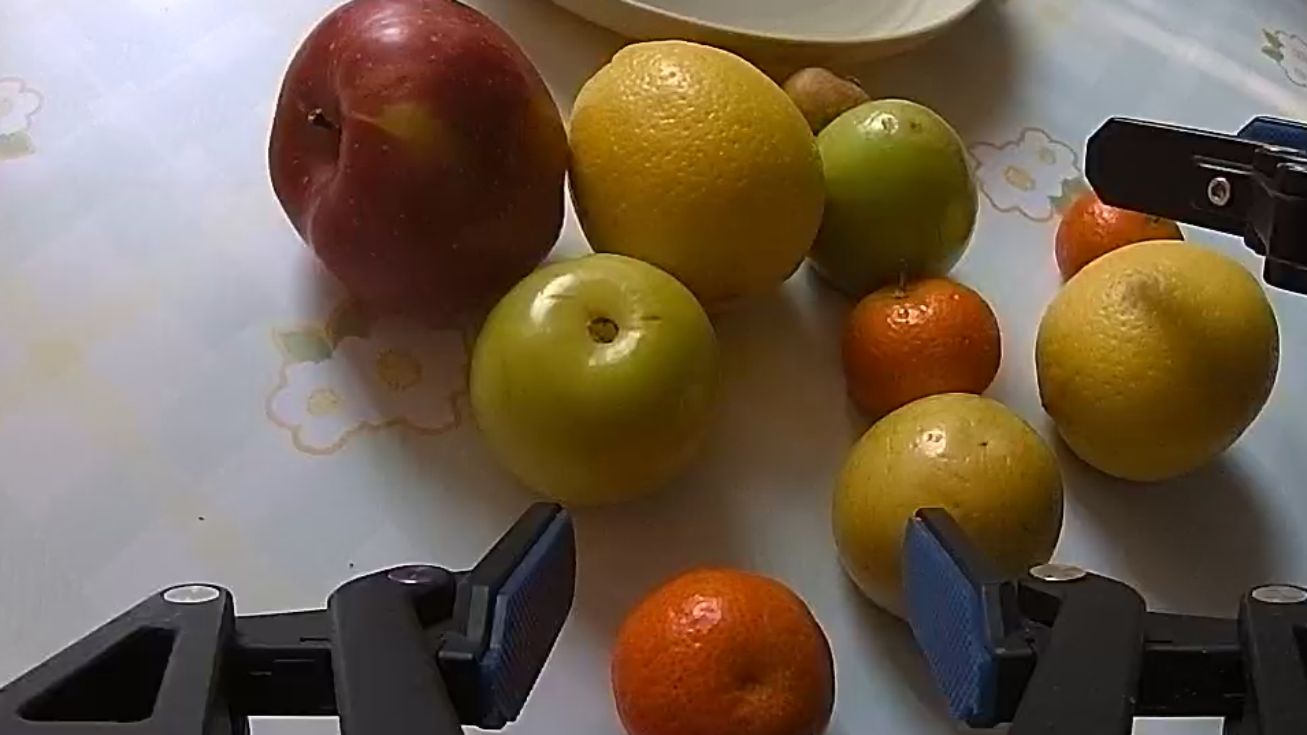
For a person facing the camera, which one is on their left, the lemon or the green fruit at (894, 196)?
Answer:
the lemon
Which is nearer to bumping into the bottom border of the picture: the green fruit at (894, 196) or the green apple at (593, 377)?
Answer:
the green apple
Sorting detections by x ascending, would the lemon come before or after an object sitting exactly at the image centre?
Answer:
after
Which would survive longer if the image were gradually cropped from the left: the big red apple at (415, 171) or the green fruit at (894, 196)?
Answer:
the green fruit
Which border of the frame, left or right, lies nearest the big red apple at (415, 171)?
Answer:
left
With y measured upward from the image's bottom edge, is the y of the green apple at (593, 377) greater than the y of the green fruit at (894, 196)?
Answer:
no
